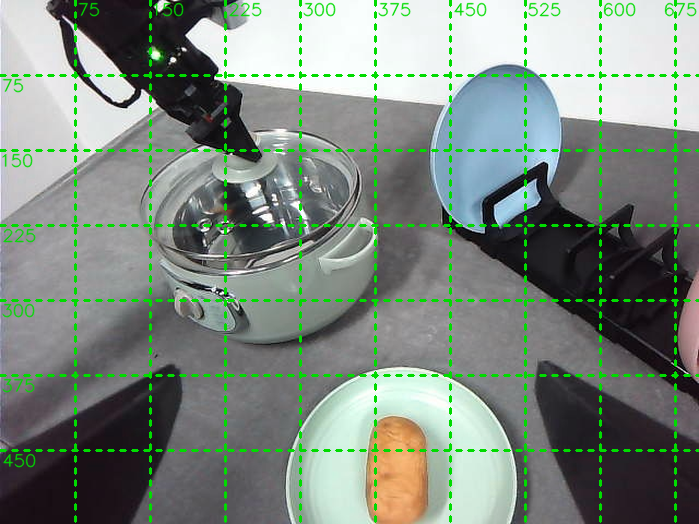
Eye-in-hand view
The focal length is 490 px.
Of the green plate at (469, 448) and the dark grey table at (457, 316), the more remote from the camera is the dark grey table.
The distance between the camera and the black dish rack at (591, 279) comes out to 21.4 inches.
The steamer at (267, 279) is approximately 8.5 inches in width.
